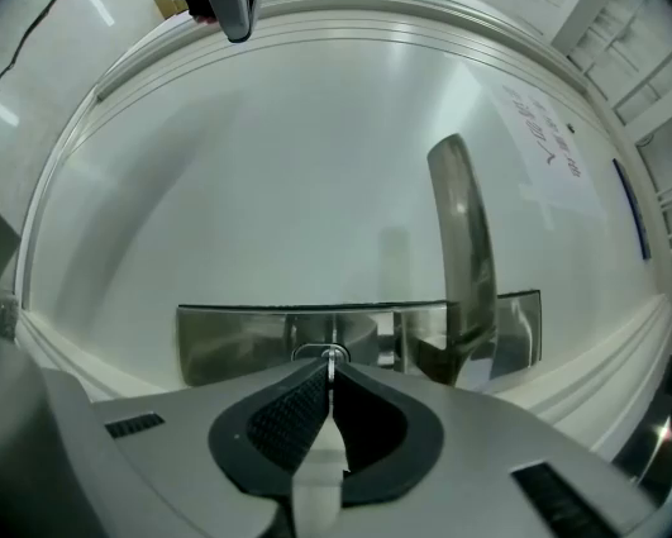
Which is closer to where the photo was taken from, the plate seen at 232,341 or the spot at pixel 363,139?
The plate seen at 232,341
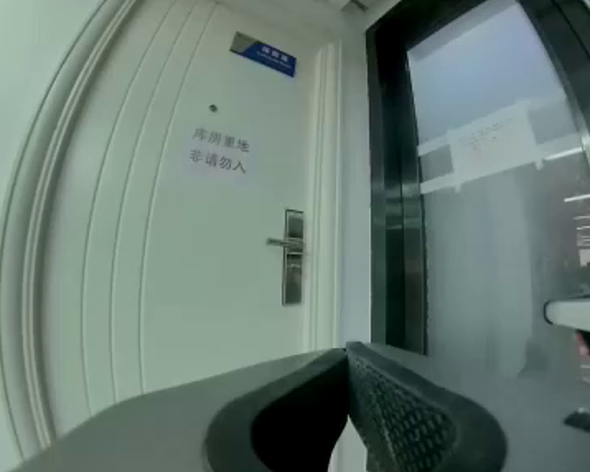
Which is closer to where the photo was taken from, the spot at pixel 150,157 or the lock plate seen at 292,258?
The spot at pixel 150,157
